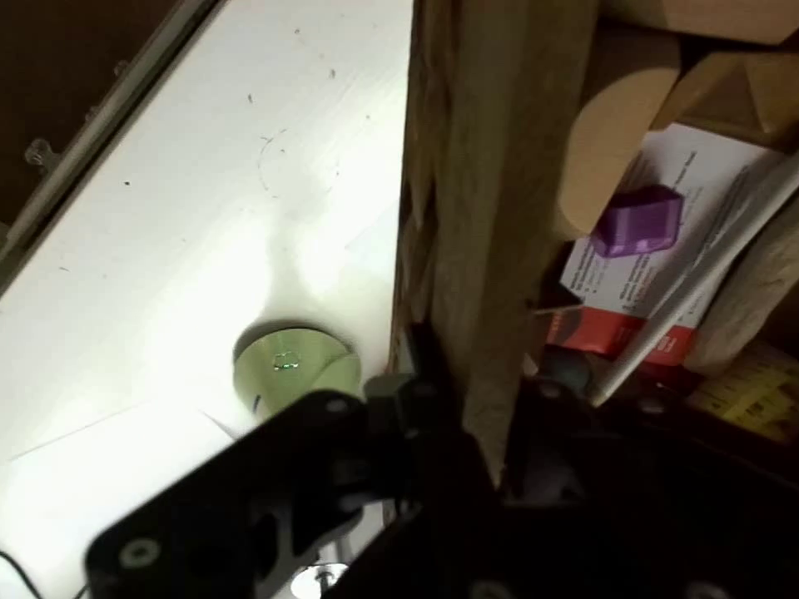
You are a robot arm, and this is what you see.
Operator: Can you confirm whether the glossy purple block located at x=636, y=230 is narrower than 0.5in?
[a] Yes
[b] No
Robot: b
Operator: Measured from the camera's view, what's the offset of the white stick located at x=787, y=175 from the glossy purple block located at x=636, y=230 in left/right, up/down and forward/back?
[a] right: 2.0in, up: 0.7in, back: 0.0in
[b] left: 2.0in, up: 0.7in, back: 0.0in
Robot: a
